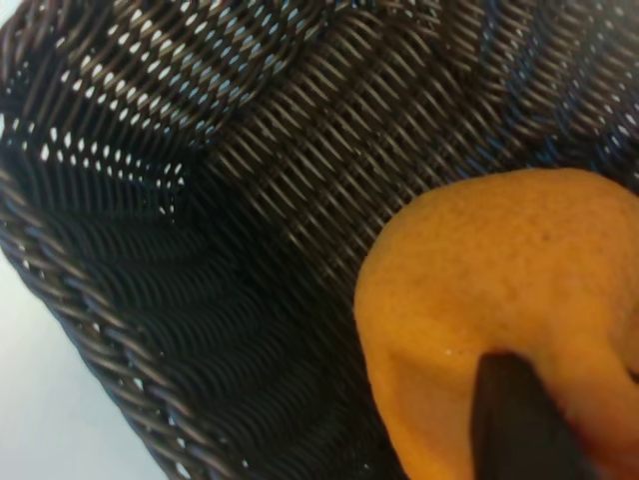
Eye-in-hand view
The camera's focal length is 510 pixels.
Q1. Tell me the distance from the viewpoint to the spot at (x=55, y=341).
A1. 241 millimetres

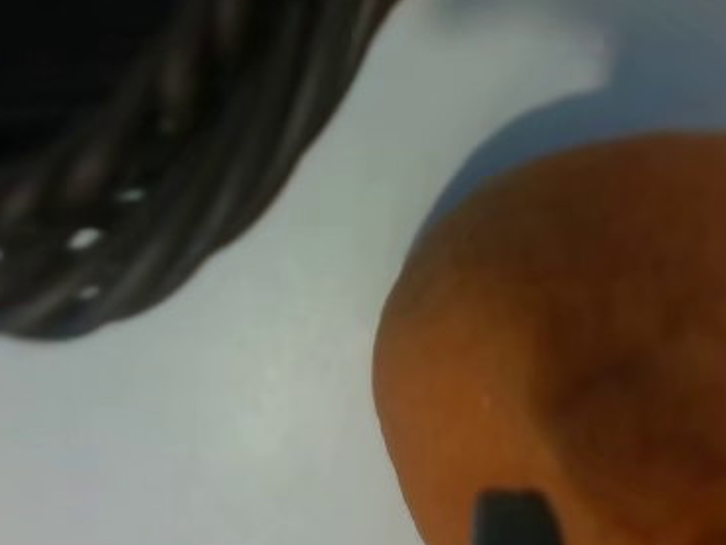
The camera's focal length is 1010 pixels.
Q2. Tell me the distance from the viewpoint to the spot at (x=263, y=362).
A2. 181 millimetres

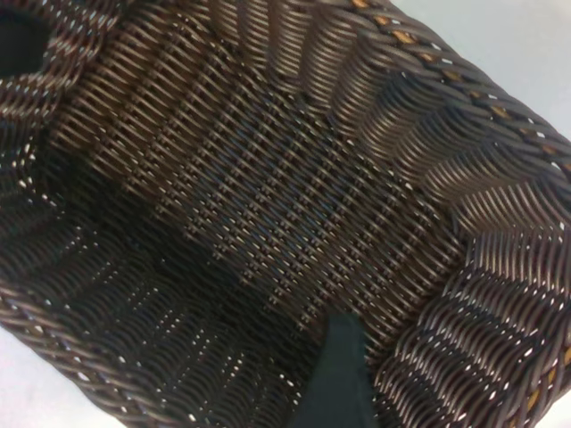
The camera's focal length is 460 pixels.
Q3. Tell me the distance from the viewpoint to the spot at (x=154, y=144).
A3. 274 millimetres

